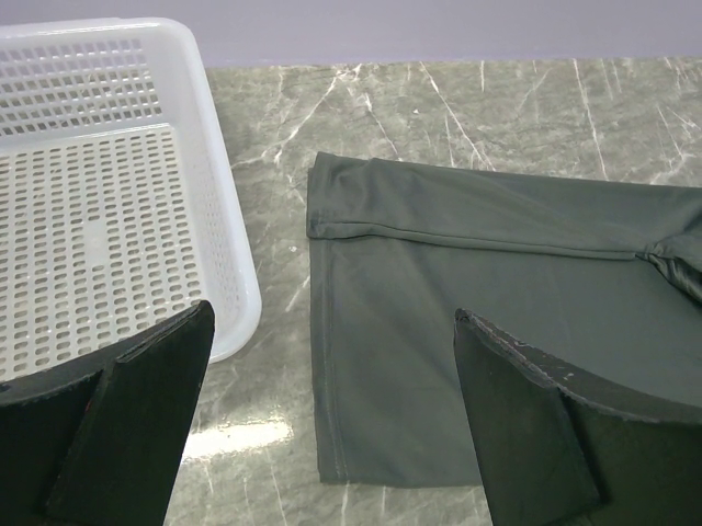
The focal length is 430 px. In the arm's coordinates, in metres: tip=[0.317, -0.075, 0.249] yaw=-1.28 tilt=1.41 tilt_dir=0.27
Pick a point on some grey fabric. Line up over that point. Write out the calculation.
Grey fabric: at (584, 267)
Spot straight below the gripper: (308, 429)
Offset right in the picture ≈ 0.283 m
Offset up in the picture ≈ 0.171 m
Picture right, in the arm's axes = (cos(yaw), sin(yaw)) = (cos(-1.28), sin(-1.28)) = (0.287, -0.958)
Picture up, in the arm's axes = (-sin(yaw), cos(yaw)) = (0.958, 0.287)
Move = offset right × picture right + offset up × picture up = 0.283 × (0.287, -0.958) + 0.171 × (0.958, 0.287) = (0.245, -0.222) m
Target = tip + move = (0.317, -0.075) + (0.245, -0.222) = (0.562, -0.297) m
Length of the move = √(0.245² + (-0.222)²) = 0.331 m
Lined up before moving (within 0.02 m)? 0.331 ≥ 0.02, so no
